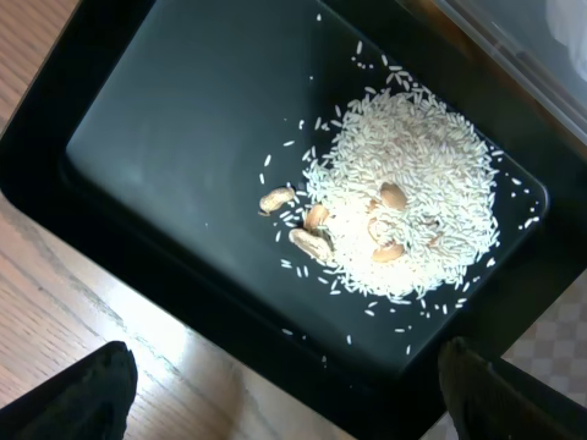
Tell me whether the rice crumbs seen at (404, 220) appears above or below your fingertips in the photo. In the photo, the rice crumbs seen at (404, 220) is above the fingertips.
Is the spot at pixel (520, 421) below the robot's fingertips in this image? Yes.
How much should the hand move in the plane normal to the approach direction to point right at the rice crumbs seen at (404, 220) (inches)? Move 2.7 inches right and 1.1 inches down.
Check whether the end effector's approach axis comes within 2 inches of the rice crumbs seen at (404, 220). No.
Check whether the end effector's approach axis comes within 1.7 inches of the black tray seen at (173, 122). No.
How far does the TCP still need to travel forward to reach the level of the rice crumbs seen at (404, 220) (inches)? The rice crumbs seen at (404, 220): 5.3 inches.
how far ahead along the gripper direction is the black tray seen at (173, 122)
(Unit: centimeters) 15.7 centimeters forward.
